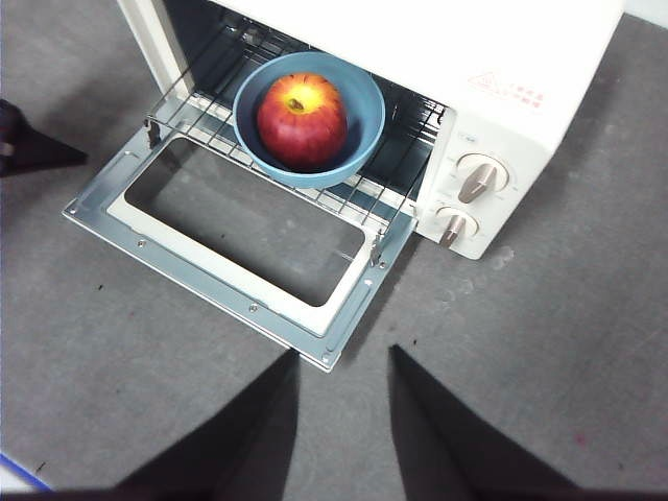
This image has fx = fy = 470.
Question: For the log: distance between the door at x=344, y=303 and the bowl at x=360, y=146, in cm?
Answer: 13.4 centimeters

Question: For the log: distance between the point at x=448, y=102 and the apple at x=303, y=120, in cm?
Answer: 11.9 centimeters

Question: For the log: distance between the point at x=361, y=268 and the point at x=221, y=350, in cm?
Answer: 14.7 centimeters

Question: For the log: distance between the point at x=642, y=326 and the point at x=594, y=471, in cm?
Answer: 14.3 centimeters

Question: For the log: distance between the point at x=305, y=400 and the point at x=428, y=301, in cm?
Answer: 14.7 centimeters

